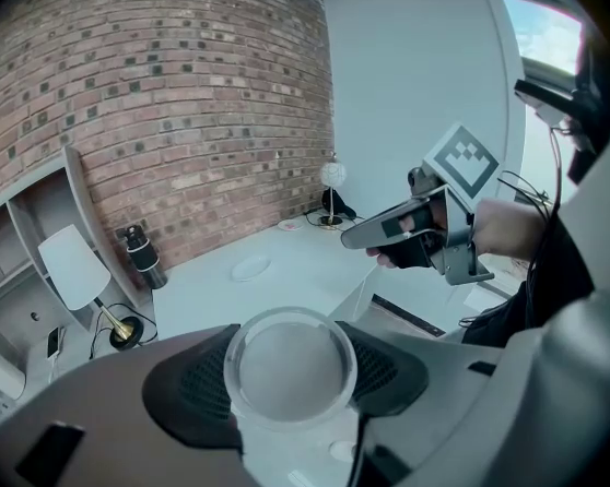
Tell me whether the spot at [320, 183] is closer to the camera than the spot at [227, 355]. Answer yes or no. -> No.
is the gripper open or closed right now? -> It's partly open, with its jaws on either side of a pale round object.
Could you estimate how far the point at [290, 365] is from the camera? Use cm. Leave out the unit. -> 7.4
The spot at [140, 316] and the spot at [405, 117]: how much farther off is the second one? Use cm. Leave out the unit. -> 36.5
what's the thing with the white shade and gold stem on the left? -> a table lamp
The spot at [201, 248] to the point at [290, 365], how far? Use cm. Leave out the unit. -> 78.2
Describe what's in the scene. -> A white desk runs along a brick wall, with two lamps, a dark bottle, a white plate and a grey shelf unit on or around it. On the right, a person's arm is holding a handheld device with a black-and-white marker square on it. The gripper in the foreground has a pale round object between its dark jaws.
